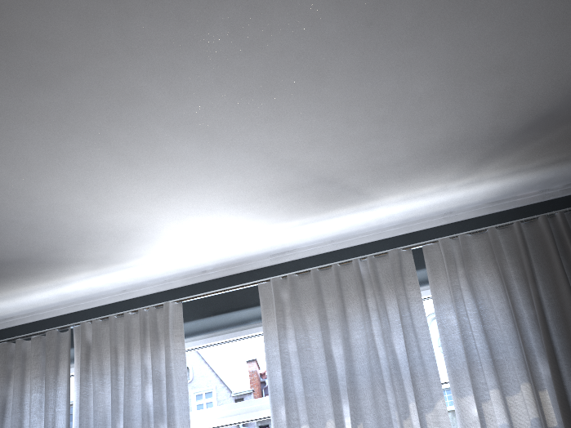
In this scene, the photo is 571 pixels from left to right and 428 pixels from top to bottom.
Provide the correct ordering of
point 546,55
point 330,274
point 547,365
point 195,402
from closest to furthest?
1. point 546,55
2. point 547,365
3. point 330,274
4. point 195,402

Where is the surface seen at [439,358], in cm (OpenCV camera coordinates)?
(82, 77, 382)

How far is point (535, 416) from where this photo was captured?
126 inches

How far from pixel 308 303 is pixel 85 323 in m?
1.28

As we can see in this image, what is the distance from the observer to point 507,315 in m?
3.43

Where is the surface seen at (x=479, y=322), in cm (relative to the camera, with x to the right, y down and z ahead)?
(93, 52, 345)

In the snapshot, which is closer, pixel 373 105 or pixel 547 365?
pixel 373 105

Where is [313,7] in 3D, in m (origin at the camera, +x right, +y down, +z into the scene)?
(0.09, -0.70, 2.47)

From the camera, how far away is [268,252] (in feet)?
13.4

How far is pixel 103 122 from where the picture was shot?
114 inches

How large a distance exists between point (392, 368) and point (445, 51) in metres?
1.51

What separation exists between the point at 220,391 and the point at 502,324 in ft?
5.37

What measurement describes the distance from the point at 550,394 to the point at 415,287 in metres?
0.81

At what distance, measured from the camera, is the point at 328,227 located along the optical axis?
3900mm

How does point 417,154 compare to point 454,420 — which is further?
point 454,420

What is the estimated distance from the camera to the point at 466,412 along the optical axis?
10.7 ft

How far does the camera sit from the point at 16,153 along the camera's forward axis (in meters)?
3.00

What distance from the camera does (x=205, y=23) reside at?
2.48 metres

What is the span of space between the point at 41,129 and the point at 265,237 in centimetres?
142

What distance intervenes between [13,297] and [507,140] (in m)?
2.87

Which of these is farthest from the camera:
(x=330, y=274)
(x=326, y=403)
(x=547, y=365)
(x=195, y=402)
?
(x=195, y=402)

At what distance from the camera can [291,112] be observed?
2.97 m

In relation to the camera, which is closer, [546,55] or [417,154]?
[546,55]
